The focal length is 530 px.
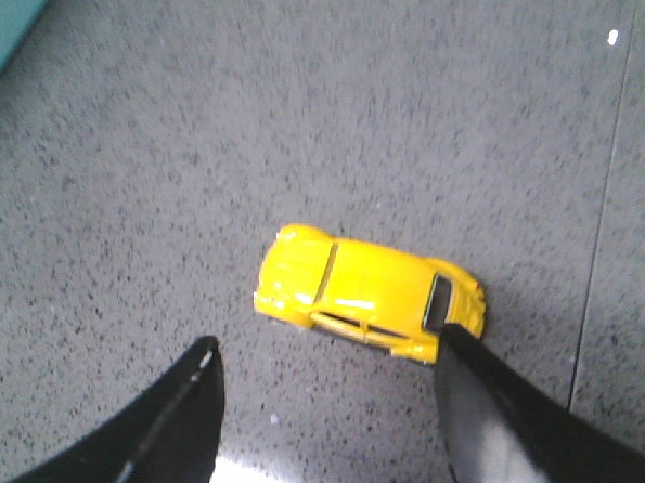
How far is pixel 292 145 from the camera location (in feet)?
0.971

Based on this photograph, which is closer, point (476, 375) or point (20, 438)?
point (476, 375)

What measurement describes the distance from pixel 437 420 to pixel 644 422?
84mm

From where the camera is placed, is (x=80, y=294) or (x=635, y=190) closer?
(x=635, y=190)

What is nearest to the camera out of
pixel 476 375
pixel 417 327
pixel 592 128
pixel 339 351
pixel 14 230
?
pixel 476 375

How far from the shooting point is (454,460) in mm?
106

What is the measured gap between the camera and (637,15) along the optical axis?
0.295 meters

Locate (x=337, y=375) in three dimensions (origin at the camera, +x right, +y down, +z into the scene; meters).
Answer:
(0.007, 0.062, 0.250)

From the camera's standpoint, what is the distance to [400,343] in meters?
0.228

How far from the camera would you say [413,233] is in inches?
10.57

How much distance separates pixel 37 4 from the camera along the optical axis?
357 millimetres

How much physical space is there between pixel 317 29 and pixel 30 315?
0.747ft

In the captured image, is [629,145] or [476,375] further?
[629,145]

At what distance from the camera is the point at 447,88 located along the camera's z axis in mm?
295

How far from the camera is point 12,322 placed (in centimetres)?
28.2

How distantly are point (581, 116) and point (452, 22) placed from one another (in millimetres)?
93

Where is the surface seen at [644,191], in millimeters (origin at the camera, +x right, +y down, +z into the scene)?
(156, -24, 259)

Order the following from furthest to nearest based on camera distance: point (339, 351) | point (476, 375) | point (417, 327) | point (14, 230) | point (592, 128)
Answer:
point (14, 230), point (592, 128), point (339, 351), point (417, 327), point (476, 375)

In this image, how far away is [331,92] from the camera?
12.01 inches

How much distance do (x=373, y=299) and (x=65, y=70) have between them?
0.255 metres

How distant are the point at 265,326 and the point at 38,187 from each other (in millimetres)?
160

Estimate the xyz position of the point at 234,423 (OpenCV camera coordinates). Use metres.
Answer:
(-0.040, 0.084, 0.249)

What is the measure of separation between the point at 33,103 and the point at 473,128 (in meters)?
0.266
